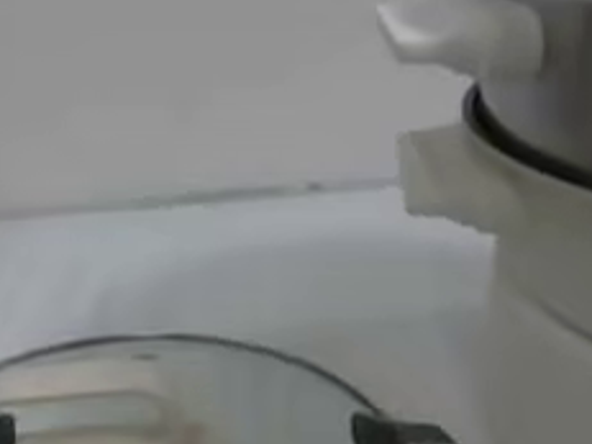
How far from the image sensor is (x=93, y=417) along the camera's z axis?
34.2 cm

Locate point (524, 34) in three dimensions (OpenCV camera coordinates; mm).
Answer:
(70, -59, 284)

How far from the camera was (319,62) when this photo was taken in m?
0.664

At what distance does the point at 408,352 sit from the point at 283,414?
8.8 centimetres

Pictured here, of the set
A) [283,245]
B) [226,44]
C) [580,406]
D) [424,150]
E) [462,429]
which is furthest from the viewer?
[226,44]

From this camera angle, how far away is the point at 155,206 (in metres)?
0.689

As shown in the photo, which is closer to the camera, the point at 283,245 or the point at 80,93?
the point at 283,245

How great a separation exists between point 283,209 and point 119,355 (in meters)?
0.234

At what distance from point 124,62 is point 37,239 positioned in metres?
0.155

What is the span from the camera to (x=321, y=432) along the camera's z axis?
40.3 cm

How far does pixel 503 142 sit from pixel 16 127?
46.0cm

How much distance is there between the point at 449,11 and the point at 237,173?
39.9 cm

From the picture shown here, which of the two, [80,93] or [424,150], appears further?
[80,93]

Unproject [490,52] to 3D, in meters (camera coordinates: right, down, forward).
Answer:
(0.061, -0.055, 0.288)

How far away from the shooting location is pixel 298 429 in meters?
0.405

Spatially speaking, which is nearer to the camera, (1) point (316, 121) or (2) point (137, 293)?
(2) point (137, 293)

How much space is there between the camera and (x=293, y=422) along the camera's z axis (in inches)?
16.17

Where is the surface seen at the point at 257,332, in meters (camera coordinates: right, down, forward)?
(-0.024, 0.064, 0.495)

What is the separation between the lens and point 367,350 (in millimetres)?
473

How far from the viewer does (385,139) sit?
0.691 m

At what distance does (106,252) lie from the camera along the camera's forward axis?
607mm

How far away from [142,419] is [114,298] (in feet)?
0.682

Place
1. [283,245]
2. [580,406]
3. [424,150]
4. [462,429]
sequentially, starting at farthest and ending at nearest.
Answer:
[283,245] > [462,429] > [424,150] > [580,406]
